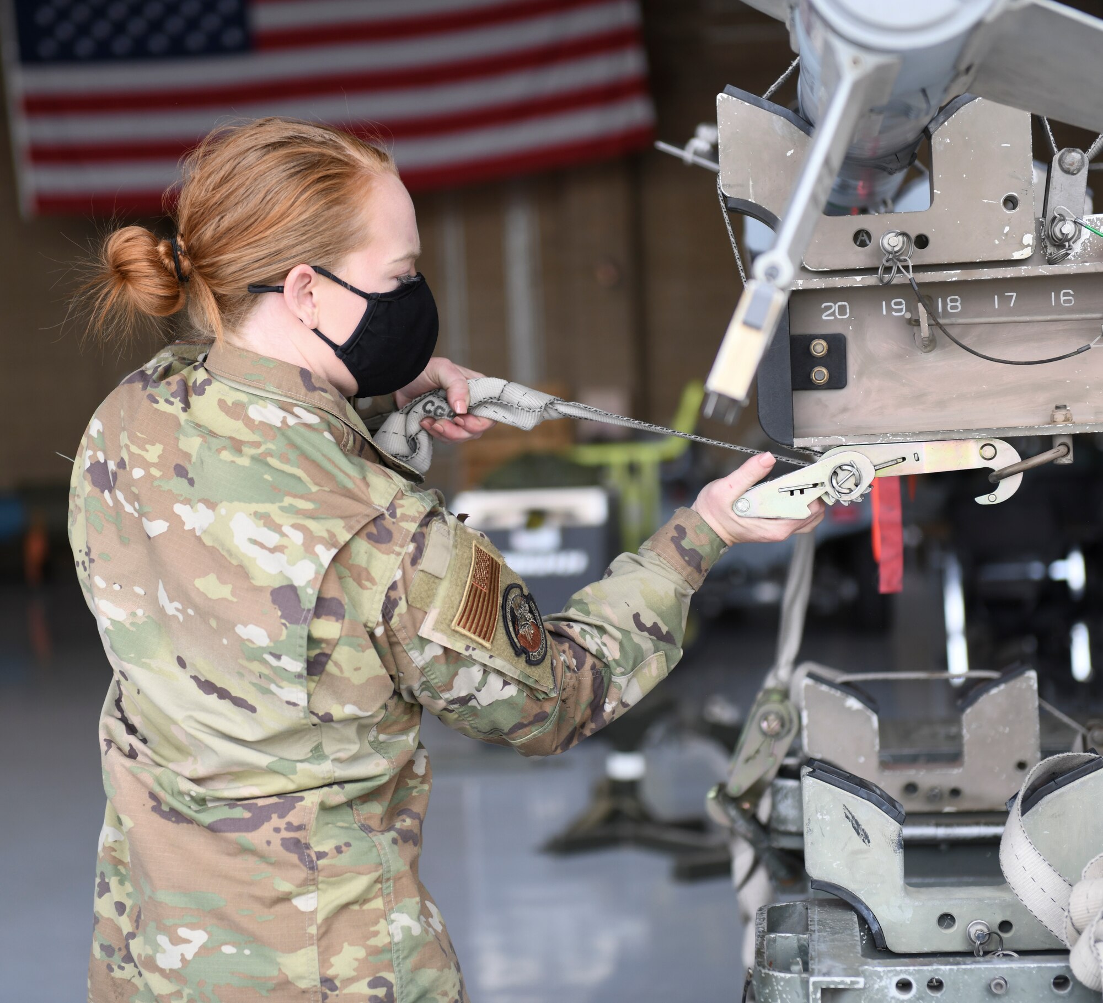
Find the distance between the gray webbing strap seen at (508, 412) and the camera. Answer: The camera is 63 in from the gray webbing strap seen at (508, 412).
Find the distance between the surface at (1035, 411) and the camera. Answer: The camera is 58 in from the surface at (1035, 411).
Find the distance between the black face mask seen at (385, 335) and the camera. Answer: The camera is 57 in from the black face mask seen at (385, 335).
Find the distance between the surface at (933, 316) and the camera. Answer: The camera is 57 in from the surface at (933, 316).
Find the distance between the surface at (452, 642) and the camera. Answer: The camera is 53 in from the surface at (452, 642).
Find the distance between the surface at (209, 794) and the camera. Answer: The camera is 54 in from the surface at (209, 794).
